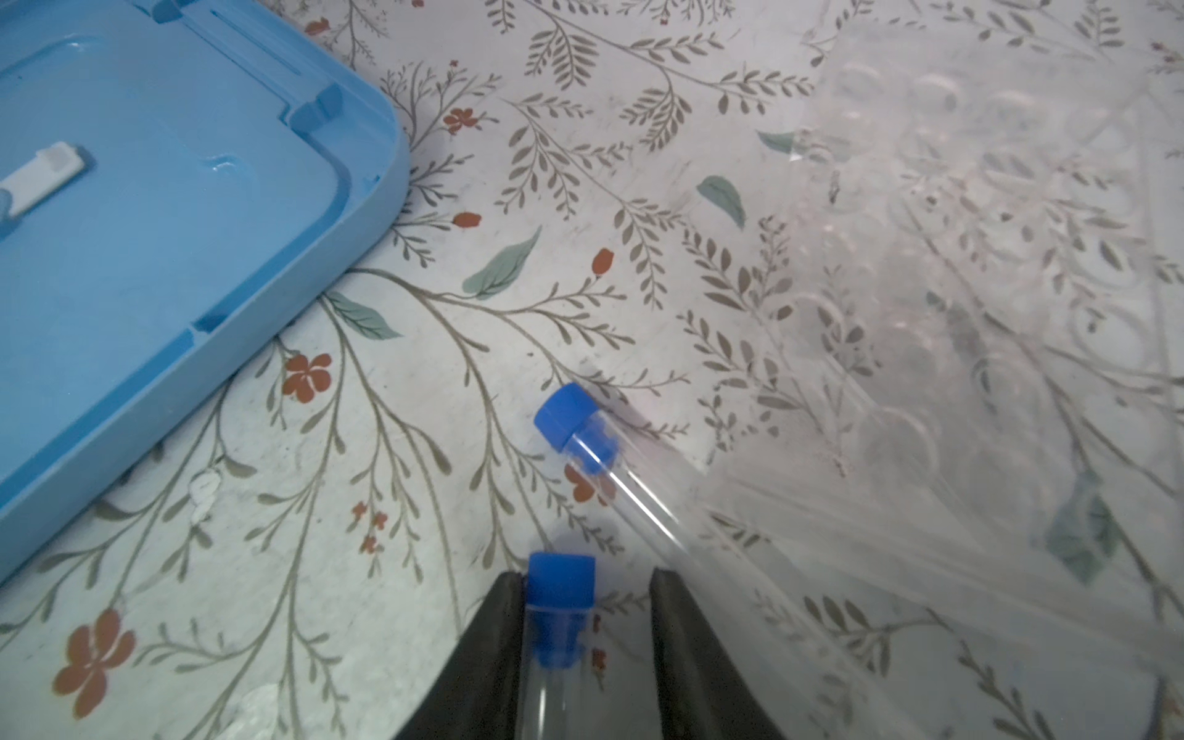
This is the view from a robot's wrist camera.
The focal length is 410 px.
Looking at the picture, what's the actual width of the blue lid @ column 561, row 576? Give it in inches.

I'd estimate 0.5 in.

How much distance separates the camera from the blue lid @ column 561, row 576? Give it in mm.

It's about 91 mm away.

